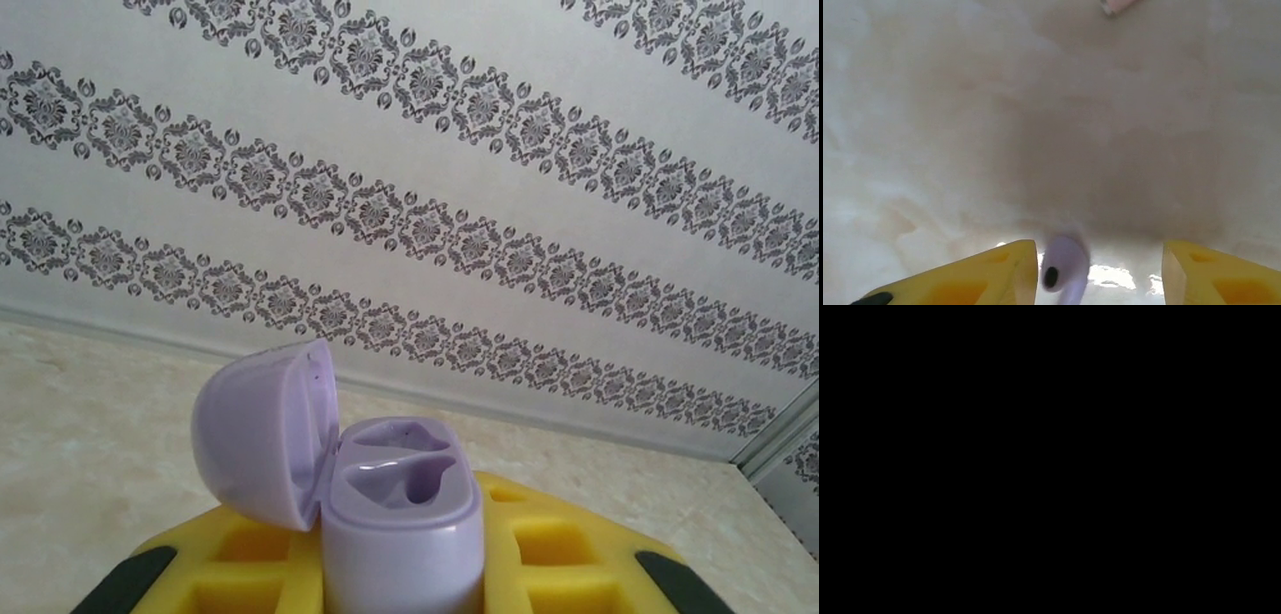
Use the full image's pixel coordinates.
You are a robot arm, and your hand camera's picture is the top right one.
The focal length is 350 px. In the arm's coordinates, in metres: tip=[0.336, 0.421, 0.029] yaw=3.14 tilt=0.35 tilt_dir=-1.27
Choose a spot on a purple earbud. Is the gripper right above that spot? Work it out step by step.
Purple earbud: pixel (1064, 276)
Going straight down, the gripper lands at: (1105, 231)
Offset right in the image: about -0.010 m
Offset up in the image: about -0.010 m
Image right, in the arm's axes = (cos(yaw), sin(yaw)) = (cos(3.14), sin(3.14)) = (-1.000, 0.002)
Image up, in the arm's axes = (-sin(yaw), cos(yaw)) = (-0.002, -1.000)
Move = offset right * image right + offset up * image up = -0.010 * (-1.000, 0.002) + (-0.010) * (-0.002, -1.000) = (0.010, 0.010) m
Target = tip + move = (0.336, 0.421) + (0.010, 0.010) = (0.346, 0.431) m
Length of the move = sqrt(0.010^2 + 0.010^2) = 0.014 m
Lined up (within 0.02 m)? 0.014 < 0.02, so yes
